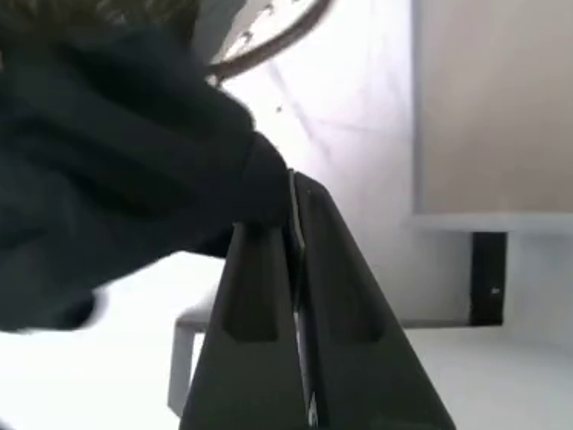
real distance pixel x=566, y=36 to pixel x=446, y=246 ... 0.53 m.
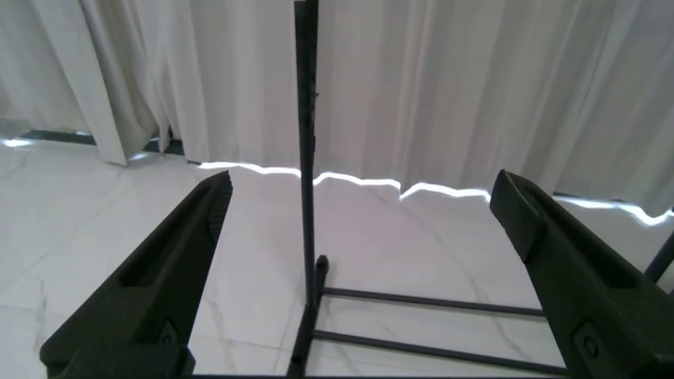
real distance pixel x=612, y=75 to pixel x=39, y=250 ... 1.92 m.
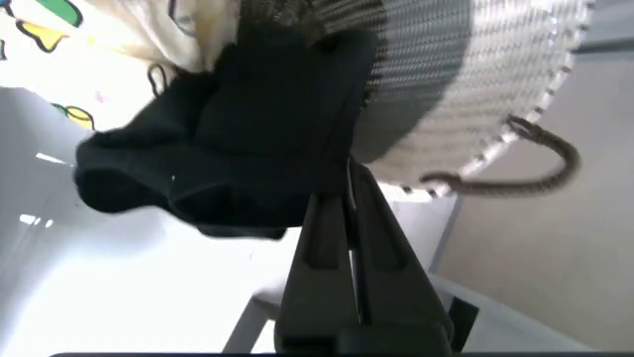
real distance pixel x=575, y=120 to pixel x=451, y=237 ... 0.49 m.
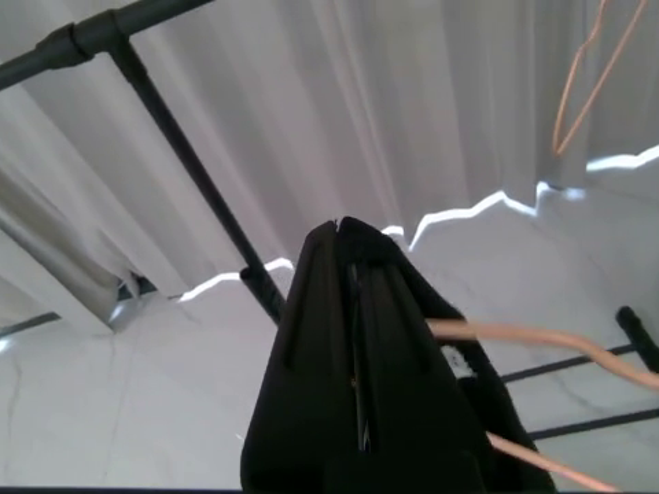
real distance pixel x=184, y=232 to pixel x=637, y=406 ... 1.39 m.
